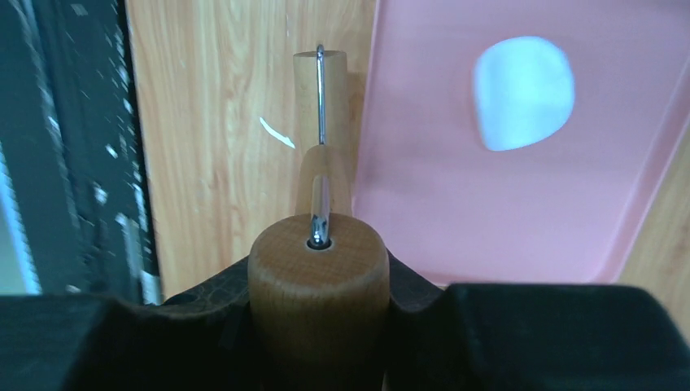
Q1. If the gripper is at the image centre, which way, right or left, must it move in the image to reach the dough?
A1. right

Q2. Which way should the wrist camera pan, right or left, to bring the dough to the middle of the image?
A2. right

